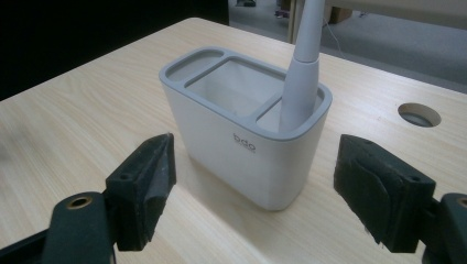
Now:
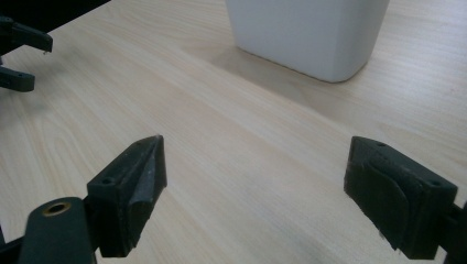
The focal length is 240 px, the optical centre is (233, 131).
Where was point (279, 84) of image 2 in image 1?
[222, 205]
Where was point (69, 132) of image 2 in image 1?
out of view
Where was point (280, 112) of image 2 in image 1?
[219, 242]
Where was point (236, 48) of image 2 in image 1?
[187, 154]
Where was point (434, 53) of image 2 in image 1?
hidden
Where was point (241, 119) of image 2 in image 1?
[182, 247]
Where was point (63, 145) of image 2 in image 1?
out of view
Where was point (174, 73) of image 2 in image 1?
hidden
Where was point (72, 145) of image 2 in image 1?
out of view
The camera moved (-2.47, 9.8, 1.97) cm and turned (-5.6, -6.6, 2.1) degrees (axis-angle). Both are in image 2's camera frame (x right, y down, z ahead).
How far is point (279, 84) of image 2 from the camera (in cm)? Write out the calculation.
Match in image 1: (222, 205)
Lens distortion: small
Corrected for the turn = (222, 205) rotated by (5.6, 6.6, -2.1) degrees = (252, 180)
Parallax in y = 180 - 84 = 96 px
Pixels from centre = 180 - 131 = 49 px
Depth = (focal length * move down - pixels from centre * move ahead) / parallax = (240 * 9.8 - 49 * 1.97) / 96 = (2352 - 96.53) / 96 = 2255.47 / 96 = 23.5 cm
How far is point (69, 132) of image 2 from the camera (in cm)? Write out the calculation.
Match in image 1: out of view, so can't triangulate
Depth by eye: about 24.8 cm
